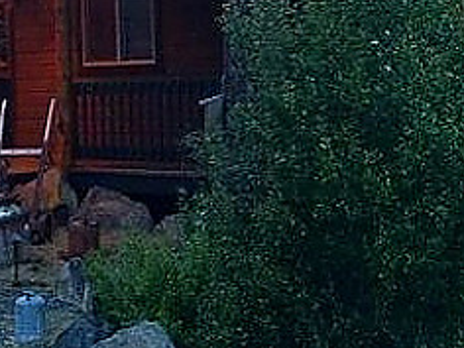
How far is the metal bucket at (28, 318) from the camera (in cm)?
703.1
